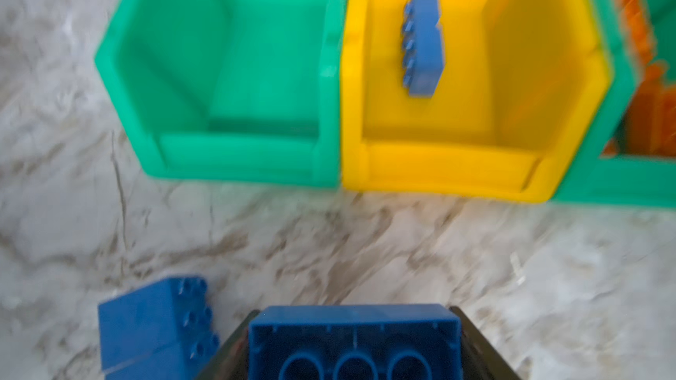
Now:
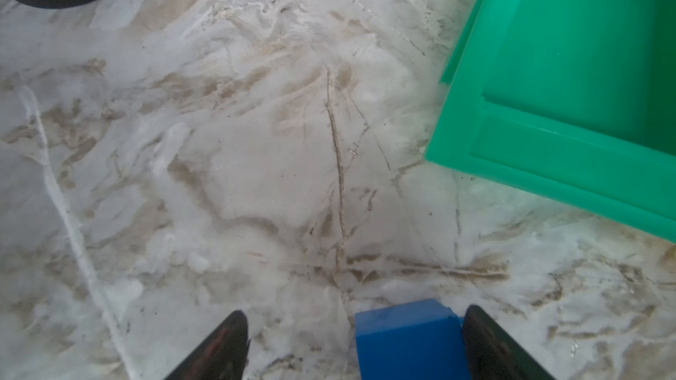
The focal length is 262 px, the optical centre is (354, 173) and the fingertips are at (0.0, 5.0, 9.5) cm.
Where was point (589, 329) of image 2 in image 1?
[305, 263]
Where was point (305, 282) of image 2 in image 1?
[98, 292]
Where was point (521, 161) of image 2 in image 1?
[207, 162]
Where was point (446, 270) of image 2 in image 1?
[203, 252]
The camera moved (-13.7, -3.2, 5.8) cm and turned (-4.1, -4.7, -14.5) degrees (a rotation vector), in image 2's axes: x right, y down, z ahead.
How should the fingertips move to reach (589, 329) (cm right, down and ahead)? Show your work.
In image 1: (305, 263)
Lens distortion: small
Without the rotation = (305, 263) rotated by (4.1, 4.7, 14.5) degrees = (310, 230)
Parallax in x = 310 - 589 = -279 px
Pixels from centre = 310 - 354 = -44 px
Depth = (focal length * move right - pixels from centre * move ahead) / parallax = (262 * (-13.7) - (-44) * 5.8) / (-279) = (-3589.4 - (-255.2)) / (-279) = -3334.2 / (-279) = 12.0 cm
Right of the camera: about 10.8 cm
Down from the camera: about 6.7 cm
From the fingertips = (right, down, depth) - fingertips = (10.8, 6.7, 12.0) - (0.0, 5.0, 9.5) = (10.8, 1.7, 2.5) cm
Between the fingers? no
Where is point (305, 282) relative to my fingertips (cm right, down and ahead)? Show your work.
In image 1: (98, 292)
Lens distortion: small
Without the rotation = (98, 292) rotated by (4.1, 4.7, 14.5) degrees = (124, 204)
Parallax in x = 124 - 305 = -181 px
Pixels from centre = 124 - 354 = -230 px
Depth = (focal length * move right - pixels from centre * move ahead) / parallax = (262 * (-13.7) - (-230) * 5.8) / (-181) = (-3589.4 - (-1334)) / (-181) = -2255.4 / (-181) = 12.5 cm
Right of the camera: about -2.3 cm
Down from the camera: about 4.9 cm
From the fingertips = (right, down, depth) - fingertips = (-2.3, 4.9, 12.5) - (0.0, 5.0, 9.5) = (-2.3, -0.1, 3.0) cm
Between the fingers? no
